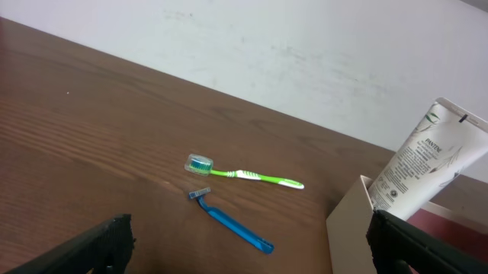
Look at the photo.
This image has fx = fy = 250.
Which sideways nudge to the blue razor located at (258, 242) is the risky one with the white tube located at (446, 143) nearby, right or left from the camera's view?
Right
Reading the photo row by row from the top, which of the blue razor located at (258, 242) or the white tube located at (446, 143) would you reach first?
The white tube
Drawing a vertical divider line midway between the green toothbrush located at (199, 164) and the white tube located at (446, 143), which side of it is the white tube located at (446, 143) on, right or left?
Right
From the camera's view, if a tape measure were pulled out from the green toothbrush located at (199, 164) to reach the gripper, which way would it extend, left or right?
Right
